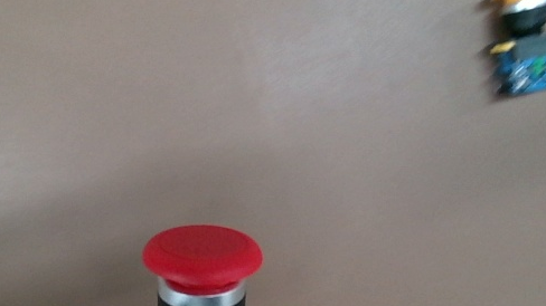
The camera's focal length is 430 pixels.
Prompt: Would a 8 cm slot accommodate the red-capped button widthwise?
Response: yes

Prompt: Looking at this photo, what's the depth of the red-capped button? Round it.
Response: 14 cm

